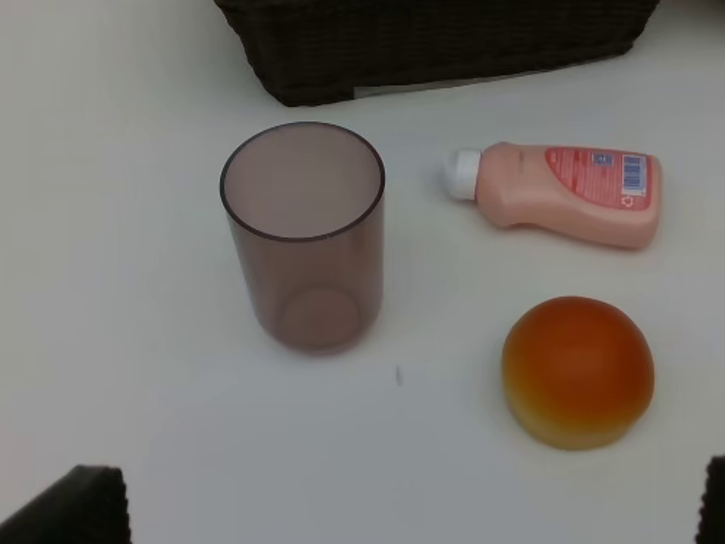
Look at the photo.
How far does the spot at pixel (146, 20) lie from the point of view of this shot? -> Approximately 58.3 cm
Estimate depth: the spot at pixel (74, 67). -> Approximately 55.7 cm
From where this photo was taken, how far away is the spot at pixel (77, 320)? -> Approximately 44.5 cm
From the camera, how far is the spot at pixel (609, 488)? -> Approximately 38.5 cm
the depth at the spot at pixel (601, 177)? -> Approximately 44.8 cm
